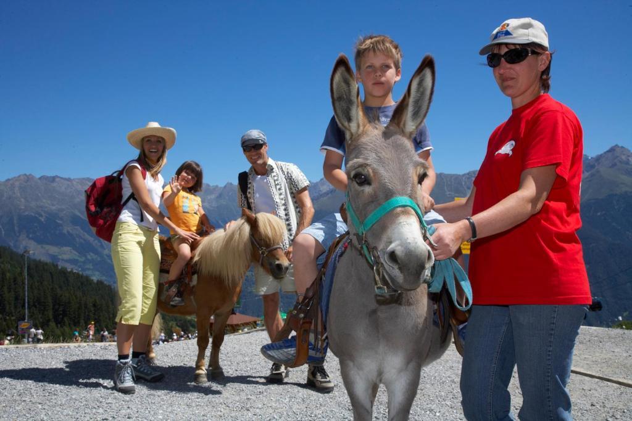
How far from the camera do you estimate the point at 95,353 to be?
908 centimetres

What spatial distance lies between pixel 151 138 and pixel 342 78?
4.96 meters

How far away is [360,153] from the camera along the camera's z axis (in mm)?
2439

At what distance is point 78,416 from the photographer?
5.00m

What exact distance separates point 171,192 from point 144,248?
4.03 feet

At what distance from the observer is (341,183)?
2992 millimetres

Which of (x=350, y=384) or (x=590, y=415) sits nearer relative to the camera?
(x=350, y=384)

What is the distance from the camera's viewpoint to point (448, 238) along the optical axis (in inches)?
81.5

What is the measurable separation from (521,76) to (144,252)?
539 cm

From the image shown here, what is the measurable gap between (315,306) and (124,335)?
13.2 feet

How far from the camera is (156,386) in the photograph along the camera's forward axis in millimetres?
6523

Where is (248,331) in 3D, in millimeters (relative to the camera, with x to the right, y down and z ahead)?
(-1781, 3204, 12273)

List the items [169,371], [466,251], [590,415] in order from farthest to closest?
[169,371]
[466,251]
[590,415]

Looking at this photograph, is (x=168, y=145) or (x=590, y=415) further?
(x=168, y=145)

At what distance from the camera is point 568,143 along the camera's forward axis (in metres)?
2.27

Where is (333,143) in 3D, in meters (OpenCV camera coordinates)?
(0.12, -0.46, 3.25)

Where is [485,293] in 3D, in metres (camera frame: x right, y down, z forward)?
(0.92, 0.45, 2.53)

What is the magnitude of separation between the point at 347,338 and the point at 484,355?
2.51 feet

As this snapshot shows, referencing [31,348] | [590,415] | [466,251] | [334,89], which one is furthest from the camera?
[31,348]

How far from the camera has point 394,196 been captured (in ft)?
7.17

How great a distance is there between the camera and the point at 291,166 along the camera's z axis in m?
6.69

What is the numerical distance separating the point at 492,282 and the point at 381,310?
0.63 metres

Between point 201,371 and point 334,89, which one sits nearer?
point 334,89
